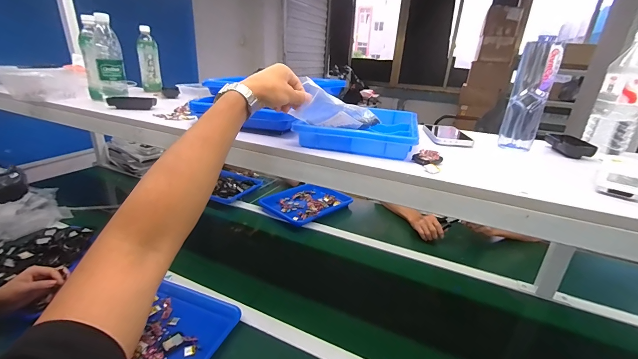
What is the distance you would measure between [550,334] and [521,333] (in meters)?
0.080

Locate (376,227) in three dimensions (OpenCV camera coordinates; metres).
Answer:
(0.223, 0.186, 1.168)

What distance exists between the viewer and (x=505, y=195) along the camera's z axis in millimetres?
407

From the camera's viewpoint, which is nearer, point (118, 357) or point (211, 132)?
point (118, 357)

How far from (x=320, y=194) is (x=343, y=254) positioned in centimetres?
26.7

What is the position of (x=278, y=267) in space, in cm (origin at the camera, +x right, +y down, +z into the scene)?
(-18.2, 39.1, 133.2)

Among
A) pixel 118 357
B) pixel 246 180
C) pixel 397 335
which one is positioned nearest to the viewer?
pixel 118 357

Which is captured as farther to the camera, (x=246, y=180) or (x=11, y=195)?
(x=246, y=180)

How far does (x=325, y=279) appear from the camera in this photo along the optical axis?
1.263 meters

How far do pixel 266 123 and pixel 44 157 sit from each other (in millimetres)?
1799

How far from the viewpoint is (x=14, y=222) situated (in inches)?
33.95

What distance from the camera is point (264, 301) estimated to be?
131.0 centimetres

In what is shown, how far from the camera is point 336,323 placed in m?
1.259

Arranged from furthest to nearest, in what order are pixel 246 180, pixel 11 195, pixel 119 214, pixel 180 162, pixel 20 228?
pixel 246 180, pixel 20 228, pixel 11 195, pixel 180 162, pixel 119 214

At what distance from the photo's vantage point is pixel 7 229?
852 millimetres

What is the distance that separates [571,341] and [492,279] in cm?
20.5

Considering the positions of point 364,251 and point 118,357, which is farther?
point 364,251

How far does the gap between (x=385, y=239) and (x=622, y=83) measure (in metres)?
0.783

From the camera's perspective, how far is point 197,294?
72.3 centimetres

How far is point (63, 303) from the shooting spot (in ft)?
0.818

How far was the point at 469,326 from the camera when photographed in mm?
980

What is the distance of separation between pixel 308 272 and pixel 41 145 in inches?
63.46

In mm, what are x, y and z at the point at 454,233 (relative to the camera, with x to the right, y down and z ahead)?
(496, 196, 1097)
